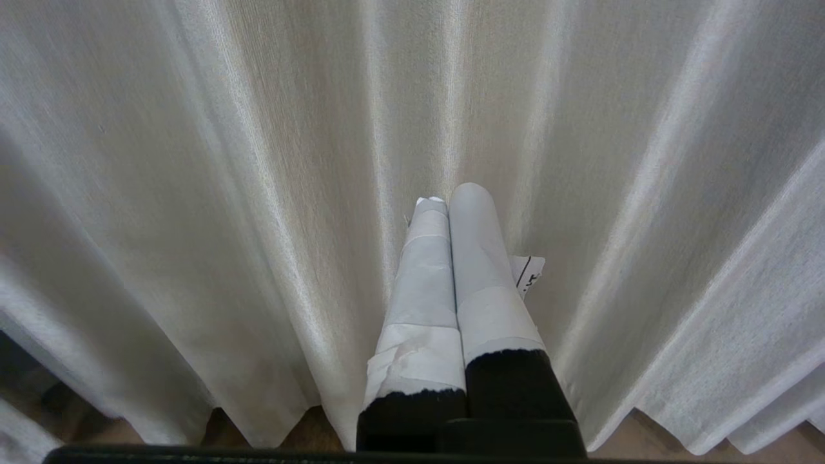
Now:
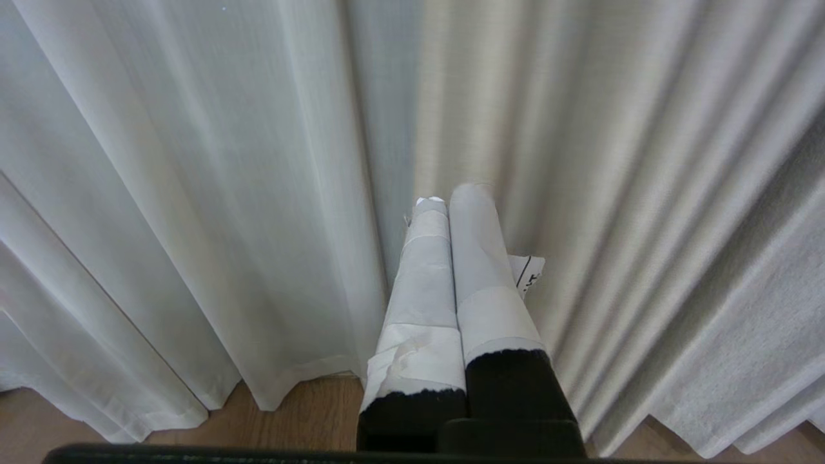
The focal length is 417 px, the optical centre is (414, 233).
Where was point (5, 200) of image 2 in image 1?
out of view
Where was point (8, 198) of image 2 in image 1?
out of view
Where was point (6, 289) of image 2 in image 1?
out of view
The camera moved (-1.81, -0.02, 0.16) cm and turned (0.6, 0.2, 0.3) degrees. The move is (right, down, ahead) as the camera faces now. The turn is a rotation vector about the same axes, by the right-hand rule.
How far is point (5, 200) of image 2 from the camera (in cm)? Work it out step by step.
In image 1: out of view, so can't triangulate
Depth by eye ~ 49.4 cm
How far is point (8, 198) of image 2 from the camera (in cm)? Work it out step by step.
In image 1: out of view, so can't triangulate
Depth by eye ~ 49.4 cm
